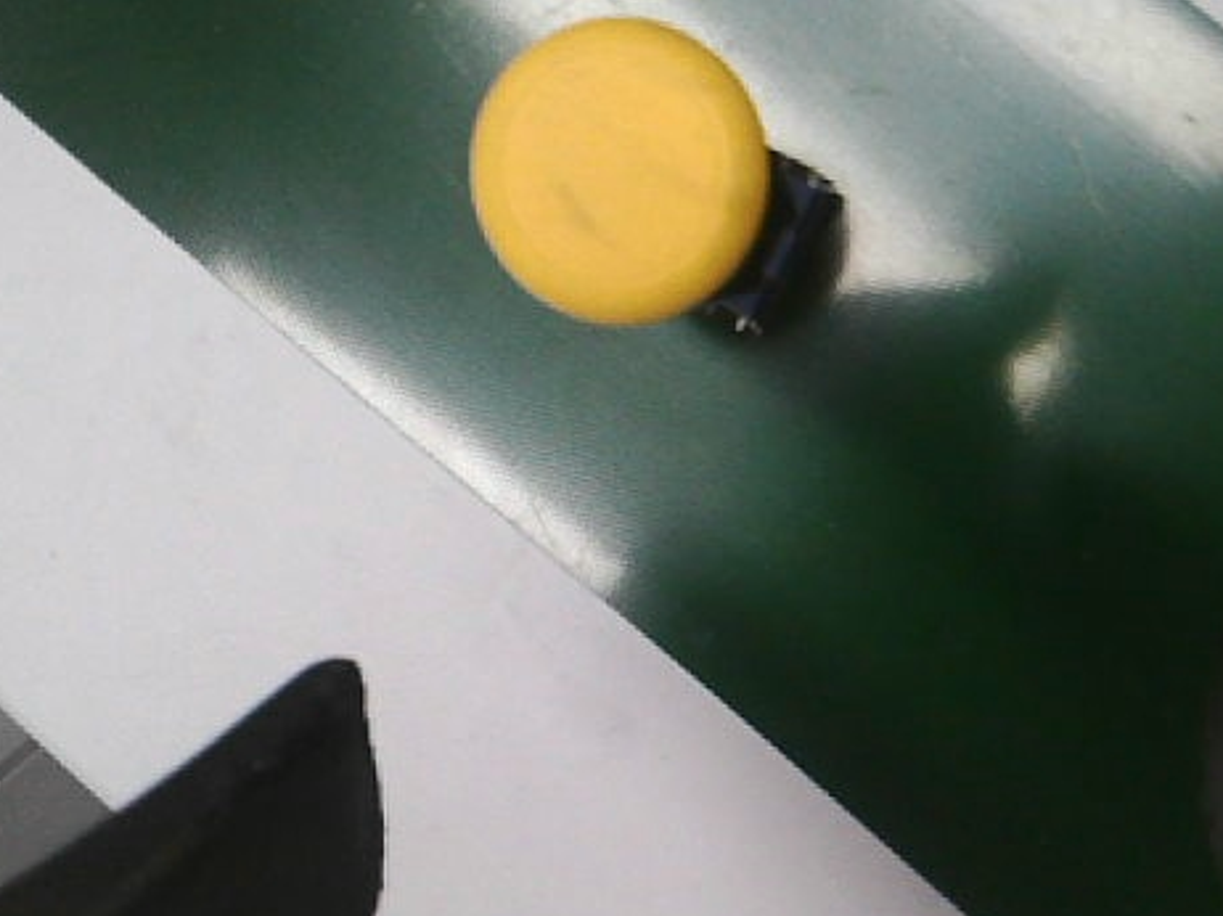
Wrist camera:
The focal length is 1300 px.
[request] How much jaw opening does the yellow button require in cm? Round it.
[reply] 4cm
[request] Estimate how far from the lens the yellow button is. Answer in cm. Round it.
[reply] 16cm
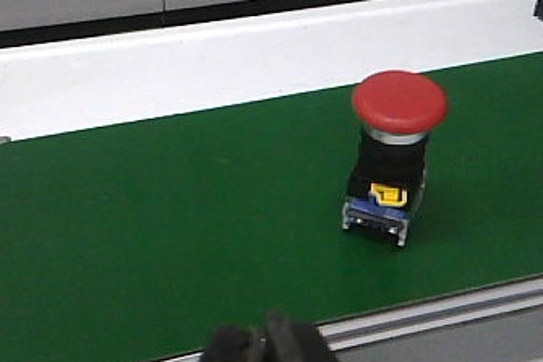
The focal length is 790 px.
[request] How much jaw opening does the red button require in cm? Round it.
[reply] 4cm
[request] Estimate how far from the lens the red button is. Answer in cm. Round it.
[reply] 31cm
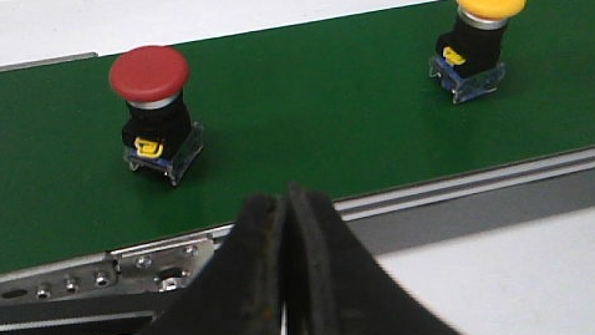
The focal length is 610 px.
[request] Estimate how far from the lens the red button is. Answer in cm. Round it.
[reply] 30cm
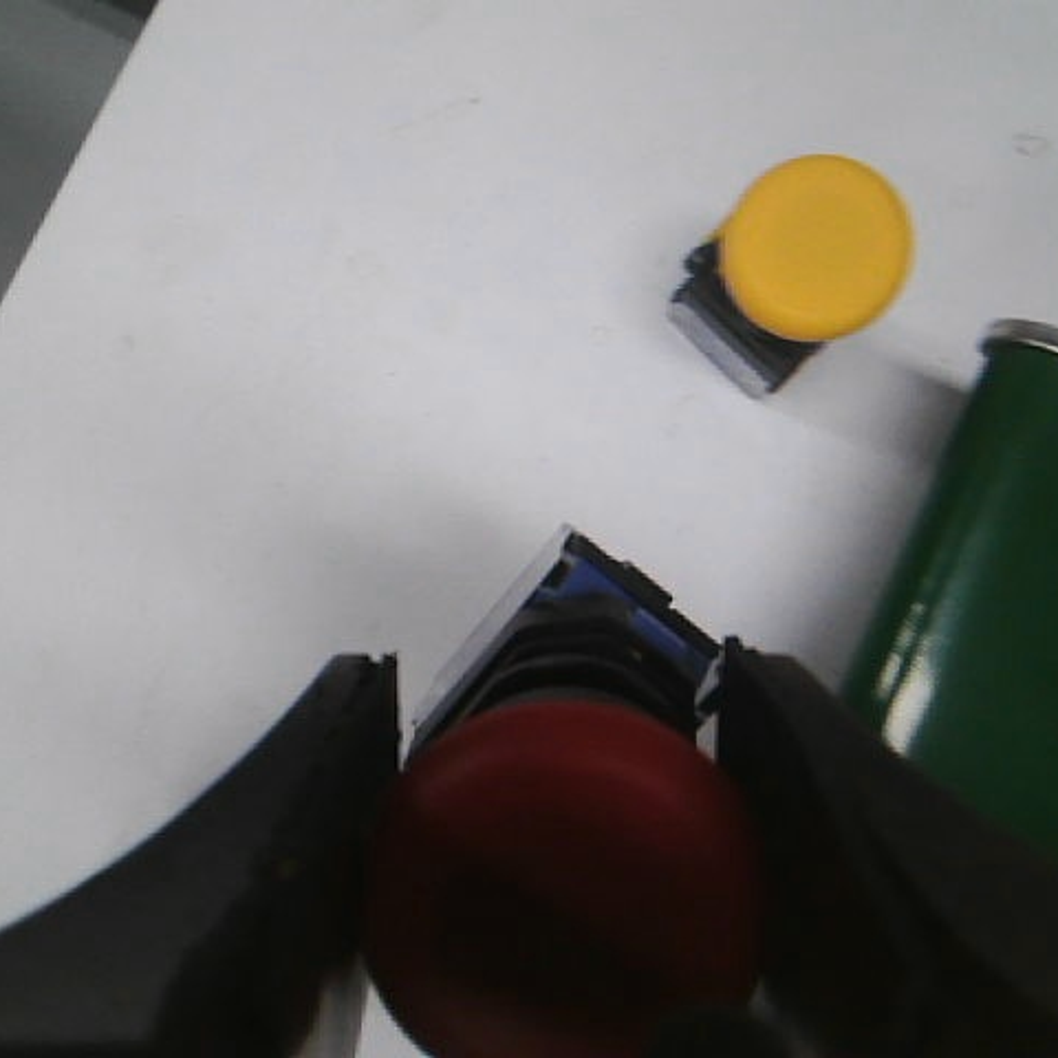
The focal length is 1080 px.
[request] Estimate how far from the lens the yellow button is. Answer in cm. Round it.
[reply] 22cm
